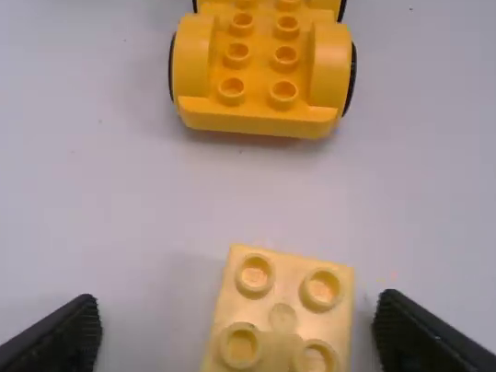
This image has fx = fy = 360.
In this picture, how far from the camera is the four-stud block near (252, 351), in centimetres? Answer in a sentence.
It's about 8.1 centimetres away.
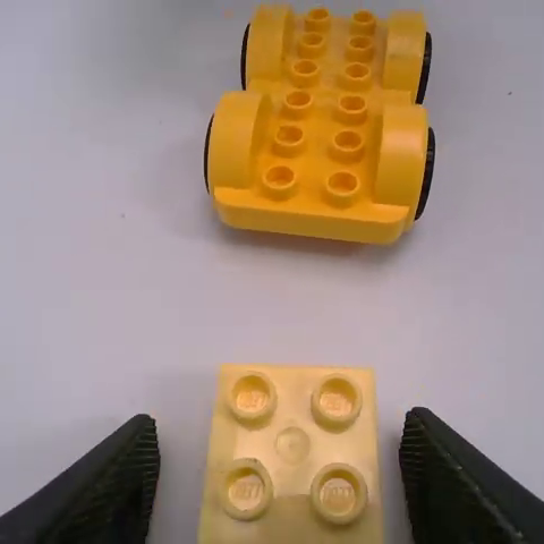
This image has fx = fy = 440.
In this picture, how far from the camera is the brick near (292, 452), in centimetres? Answer in a sentence.
It's about 8.2 centimetres away.
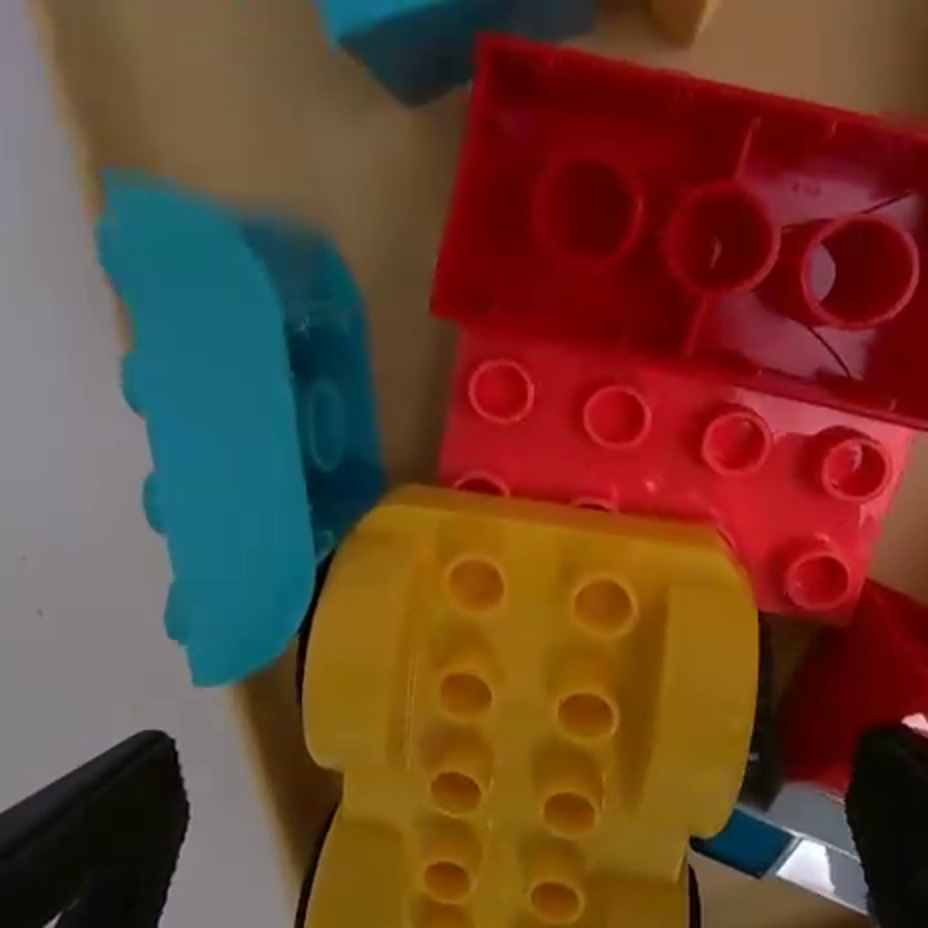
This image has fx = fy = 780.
In this picture, how far from the camera is the red block near (579, 467), in centimetres? Answer in a sentence.
It's about 10.6 centimetres away.
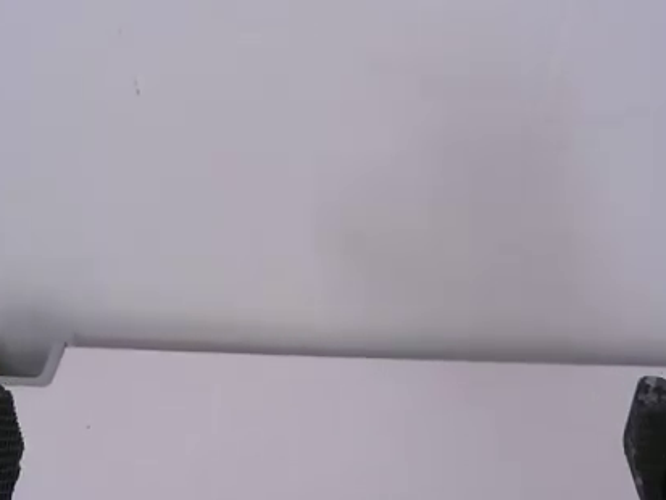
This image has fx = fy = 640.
In this picture, how far from the camera is the metal bracket near (12, 366), in centimetres? Answer in a sentence.
It's about 46.7 centimetres away.
